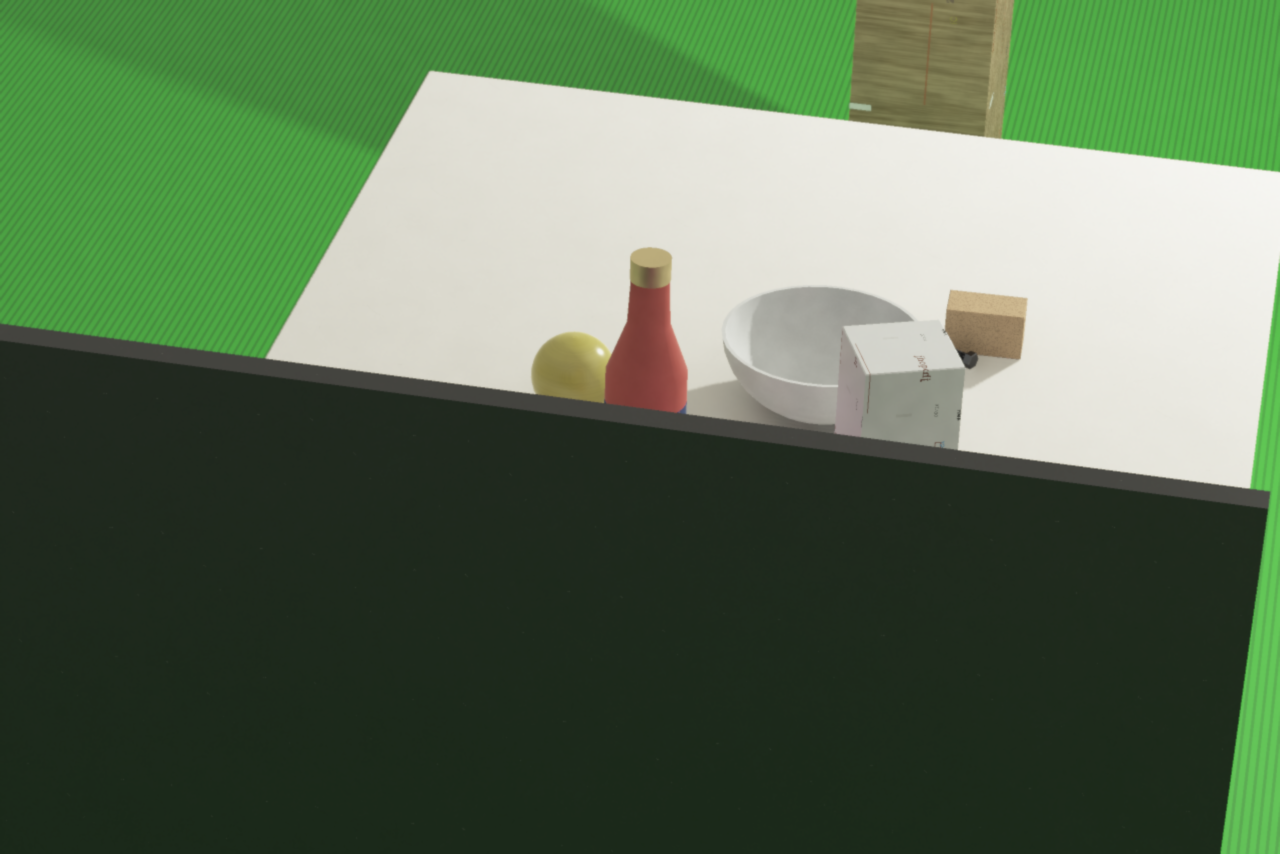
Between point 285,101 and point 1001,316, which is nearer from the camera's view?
point 1001,316

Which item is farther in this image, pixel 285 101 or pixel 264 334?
pixel 285 101

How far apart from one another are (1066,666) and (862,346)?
0.419 meters

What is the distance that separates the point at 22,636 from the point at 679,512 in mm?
455

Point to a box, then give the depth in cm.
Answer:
(986, 323), 310.2 cm

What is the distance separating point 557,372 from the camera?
297.5cm

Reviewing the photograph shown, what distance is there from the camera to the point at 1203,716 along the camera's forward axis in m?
2.351

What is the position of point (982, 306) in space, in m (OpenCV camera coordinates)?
(0.274, -0.096, 3.108)

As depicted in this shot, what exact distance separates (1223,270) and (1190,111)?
73.24 inches

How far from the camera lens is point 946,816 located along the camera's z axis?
95.55 inches

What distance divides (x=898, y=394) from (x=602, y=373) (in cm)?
36.2

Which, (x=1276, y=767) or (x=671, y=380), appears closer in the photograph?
(x=671, y=380)

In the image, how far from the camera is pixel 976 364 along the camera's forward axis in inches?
122.30

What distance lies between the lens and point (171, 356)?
7.800ft

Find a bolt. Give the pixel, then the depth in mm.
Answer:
(968, 358), 3094 mm

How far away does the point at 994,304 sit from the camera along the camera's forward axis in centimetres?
311.2

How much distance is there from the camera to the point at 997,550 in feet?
7.614

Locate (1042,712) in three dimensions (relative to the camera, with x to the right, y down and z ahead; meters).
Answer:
(0.246, 0.174, 2.373)

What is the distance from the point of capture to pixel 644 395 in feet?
9.135
